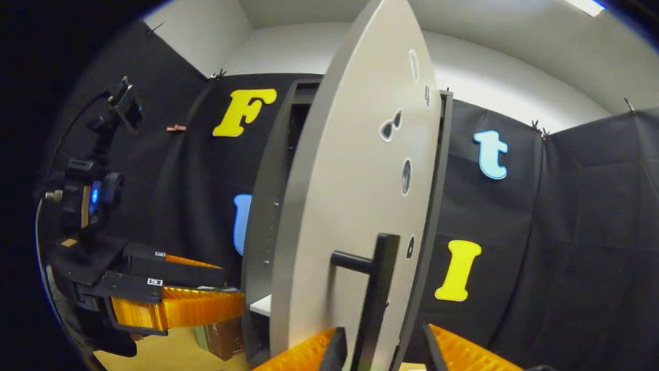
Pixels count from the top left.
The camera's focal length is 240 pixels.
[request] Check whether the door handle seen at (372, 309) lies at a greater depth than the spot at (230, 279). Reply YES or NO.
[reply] NO.
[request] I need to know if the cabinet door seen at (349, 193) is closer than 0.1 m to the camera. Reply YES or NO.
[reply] NO.
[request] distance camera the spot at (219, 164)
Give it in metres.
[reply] Roughly 0.862 m.
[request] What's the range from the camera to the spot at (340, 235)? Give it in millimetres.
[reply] 154 mm or so.
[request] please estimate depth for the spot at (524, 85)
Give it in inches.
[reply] It's 35.5 in away.
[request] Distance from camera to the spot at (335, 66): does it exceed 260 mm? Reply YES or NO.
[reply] NO.
